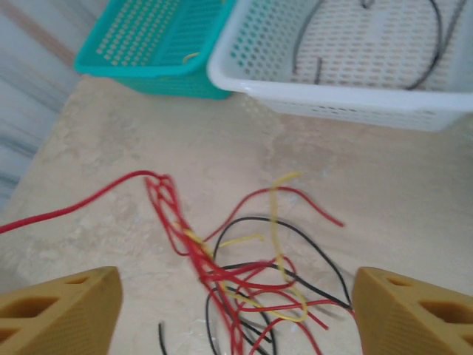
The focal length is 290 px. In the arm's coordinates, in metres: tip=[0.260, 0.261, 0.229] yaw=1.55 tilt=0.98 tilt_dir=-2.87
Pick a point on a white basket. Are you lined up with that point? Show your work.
White basket: at (375, 49)
Spot straight below the gripper: (329, 305)
Gap right in the image: about 0.093 m
Gap up in the image: about 0.277 m
Image right, in the arm's axes = (cos(yaw), sin(yaw)) = (cos(1.55), sin(1.55)) = (0.021, 1.000)
Image up, in the arm's axes = (-sin(yaw), cos(yaw)) = (-1.000, 0.021)
Move = gap right * image right + gap up * image up = 0.093 * (0.021, 1.000) + 0.277 * (-1.000, 0.021) = (-0.275, 0.099) m
Goal = tip + move = (0.260, 0.261) + (-0.275, 0.099) = (-0.015, 0.360) m
Length of the move = sqrt((-0.275)^2 + 0.099^2) = 0.292 m
Lined up (within 0.02 m)? 0.292 >= 0.02, so no
